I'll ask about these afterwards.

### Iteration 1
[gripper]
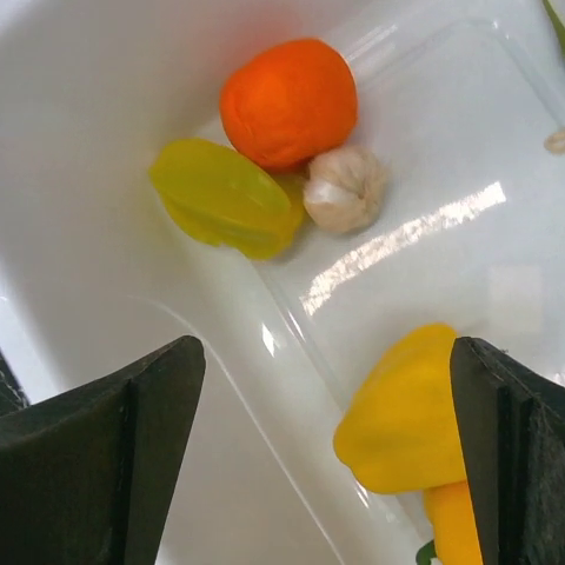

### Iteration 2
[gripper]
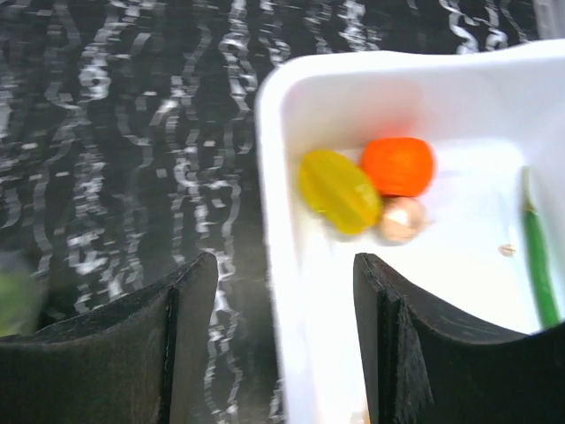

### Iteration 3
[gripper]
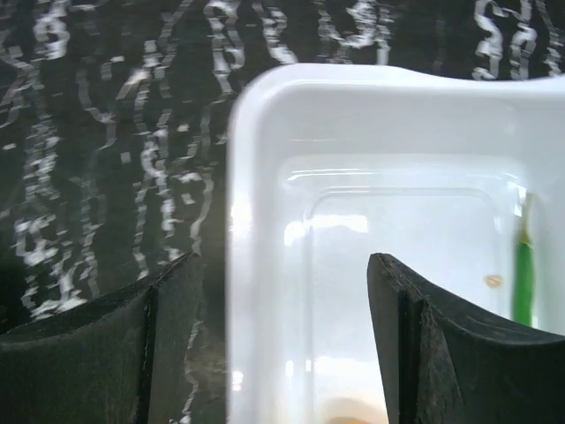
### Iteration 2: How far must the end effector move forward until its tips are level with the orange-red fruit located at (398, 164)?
6.9 inches.

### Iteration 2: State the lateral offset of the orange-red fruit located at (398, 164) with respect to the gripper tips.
Just about 3.8 inches to the right.

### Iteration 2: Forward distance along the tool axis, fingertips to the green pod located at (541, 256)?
About 5.1 inches.

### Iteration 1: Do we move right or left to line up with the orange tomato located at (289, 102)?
Should be left.

